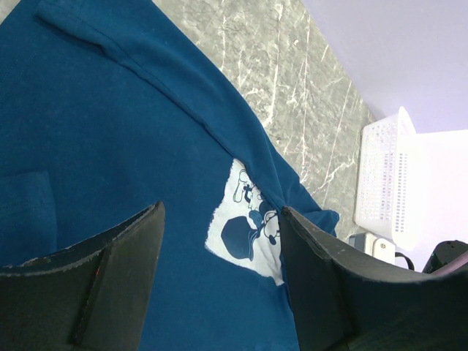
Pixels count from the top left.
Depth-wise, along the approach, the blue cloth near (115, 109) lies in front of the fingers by 13.5 centimetres.
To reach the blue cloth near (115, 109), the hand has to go left.
